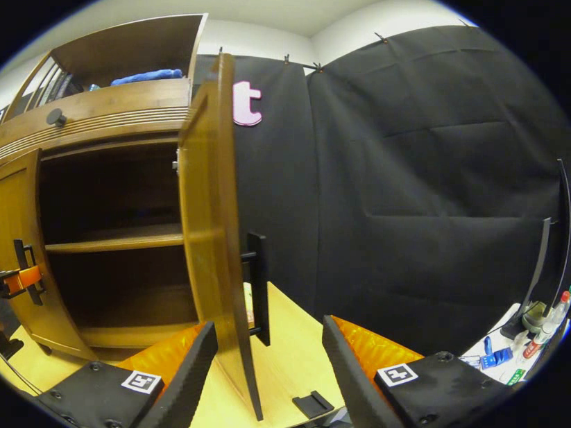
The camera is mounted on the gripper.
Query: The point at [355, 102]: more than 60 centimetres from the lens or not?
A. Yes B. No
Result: A. Yes
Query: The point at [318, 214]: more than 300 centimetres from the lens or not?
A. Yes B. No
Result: B. No
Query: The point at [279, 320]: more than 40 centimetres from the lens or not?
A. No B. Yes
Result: B. Yes
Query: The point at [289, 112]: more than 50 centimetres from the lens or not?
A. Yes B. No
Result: A. Yes
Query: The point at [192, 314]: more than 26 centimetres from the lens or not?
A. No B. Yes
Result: B. Yes
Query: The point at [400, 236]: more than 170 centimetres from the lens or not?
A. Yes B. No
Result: B. No
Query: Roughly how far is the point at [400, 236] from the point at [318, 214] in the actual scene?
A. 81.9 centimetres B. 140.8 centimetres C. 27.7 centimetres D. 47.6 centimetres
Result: D. 47.6 centimetres
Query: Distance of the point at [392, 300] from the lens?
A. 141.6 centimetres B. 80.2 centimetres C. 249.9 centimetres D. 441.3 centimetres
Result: B. 80.2 centimetres
